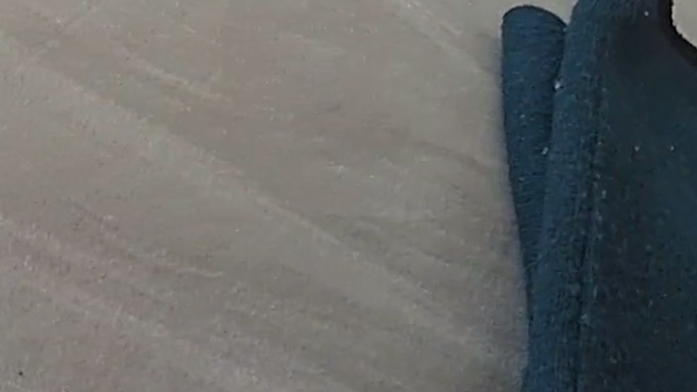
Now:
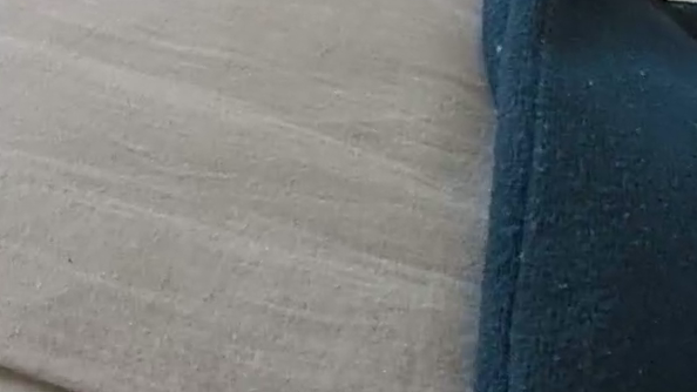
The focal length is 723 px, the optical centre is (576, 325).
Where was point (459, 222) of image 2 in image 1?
[457, 361]
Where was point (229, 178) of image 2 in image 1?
[211, 278]
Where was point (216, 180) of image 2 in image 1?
[196, 278]
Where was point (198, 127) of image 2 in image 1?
[177, 196]
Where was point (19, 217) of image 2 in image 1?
out of view
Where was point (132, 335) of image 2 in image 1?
out of view
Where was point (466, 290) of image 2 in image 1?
out of view
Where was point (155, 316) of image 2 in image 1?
out of view
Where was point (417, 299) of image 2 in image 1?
out of view
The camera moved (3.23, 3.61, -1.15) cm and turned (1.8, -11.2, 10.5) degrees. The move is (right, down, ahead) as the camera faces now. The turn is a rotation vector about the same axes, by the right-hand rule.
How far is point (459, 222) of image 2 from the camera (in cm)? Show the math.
In image 1: (457, 361)
Lens distortion: small
With the camera's turn undone = (457, 361) rotated by (-1.8, 11.2, -10.5) degrees = (609, 391)
Parallax in y = 391 - 222 = 169 px
Pixels from centre = 391 - 325 = 66 px
Depth = (focal length * move down - pixels from centre * move ahead) / parallax = (723 * 3.61 - 66 * (-1.15)) / 169 = (2610.03 - (-75.9)) / 169 = 2685.93 / 169 = 15.9 cm
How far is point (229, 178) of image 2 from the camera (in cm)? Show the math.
In image 1: (211, 278)
Lens distortion: too large to triangulate
Depth by eye ~ 13.7 cm
